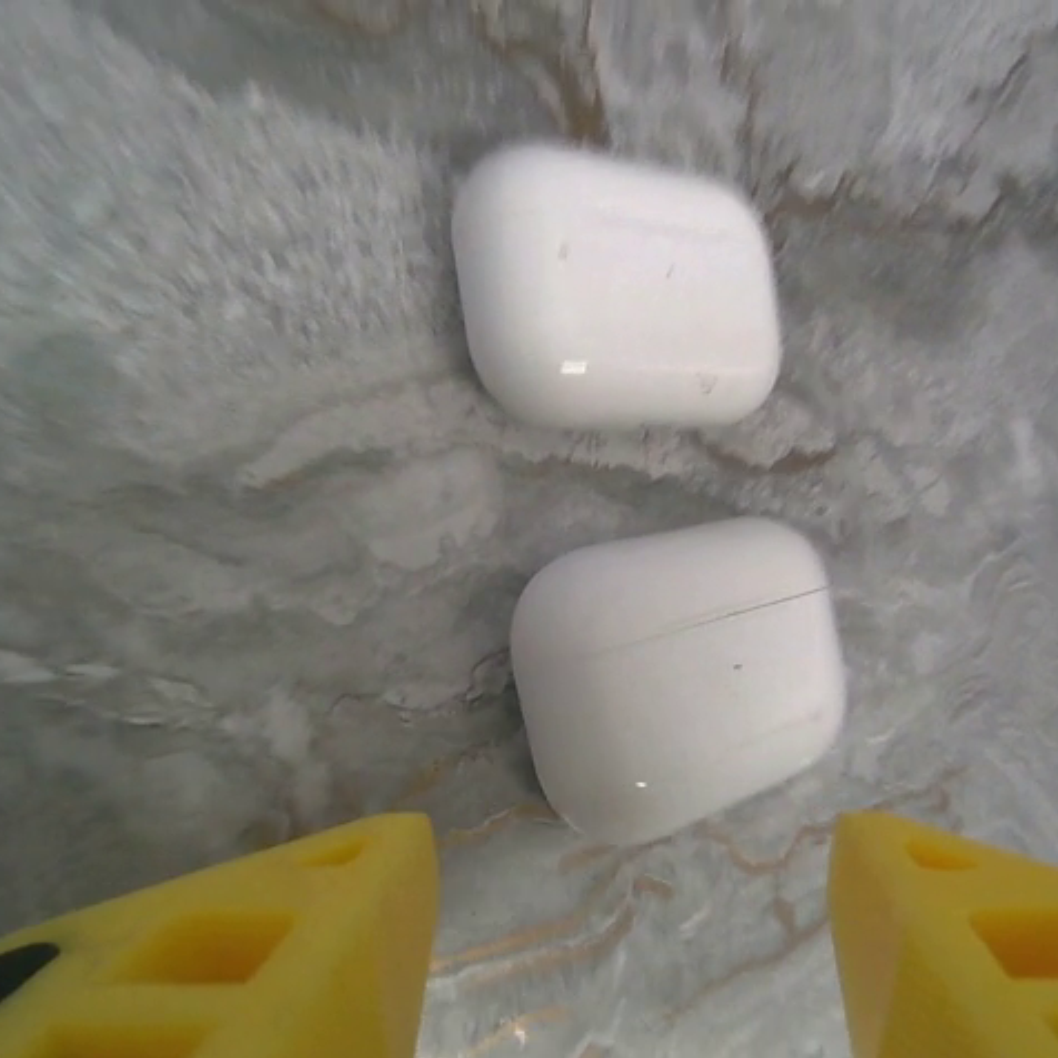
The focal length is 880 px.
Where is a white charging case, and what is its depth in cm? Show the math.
Position in the image: (616, 278)
Edge pixels: (616, 161), (616, 427)
Apparent size = 427 - 161 = 266 px
Physical size ≈ 4.2 cm
Distance = focal length · physical size / apparent size = 880 · 4.2 / 266 = 13.9 cm
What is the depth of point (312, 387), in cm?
12.4
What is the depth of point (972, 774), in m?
0.20
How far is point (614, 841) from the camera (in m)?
0.13
